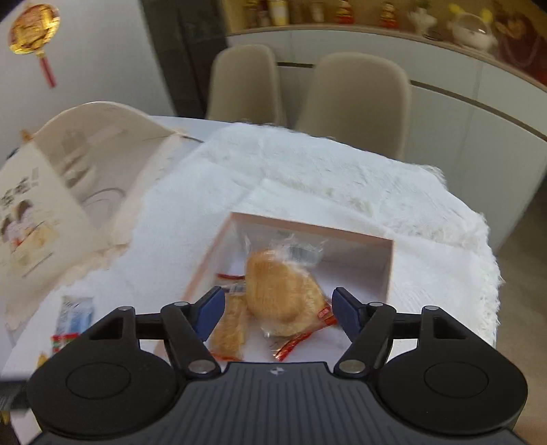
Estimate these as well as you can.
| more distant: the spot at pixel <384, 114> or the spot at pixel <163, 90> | spot at pixel <163, 90> |
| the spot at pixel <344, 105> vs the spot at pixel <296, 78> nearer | spot at pixel <344, 105> |
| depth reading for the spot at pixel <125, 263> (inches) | 14.7 |
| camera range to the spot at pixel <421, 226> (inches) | 13.3 |
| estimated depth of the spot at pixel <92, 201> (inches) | 20.5 |
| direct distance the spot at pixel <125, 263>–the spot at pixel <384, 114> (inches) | 32.2 |
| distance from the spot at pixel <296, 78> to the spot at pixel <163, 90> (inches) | 50.6 |
